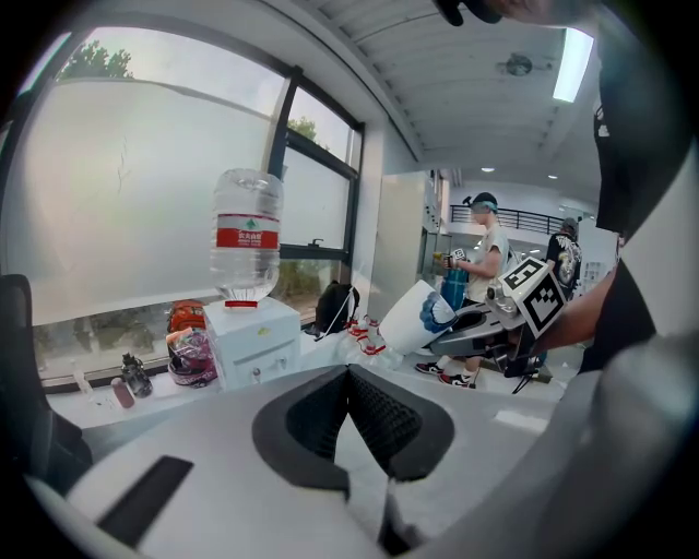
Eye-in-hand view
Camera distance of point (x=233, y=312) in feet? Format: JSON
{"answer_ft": 1.6}
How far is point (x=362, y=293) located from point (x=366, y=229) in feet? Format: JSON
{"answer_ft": 2.1}
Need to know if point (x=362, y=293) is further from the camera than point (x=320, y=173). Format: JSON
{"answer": true}
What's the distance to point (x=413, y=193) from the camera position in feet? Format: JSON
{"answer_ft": 4.3}
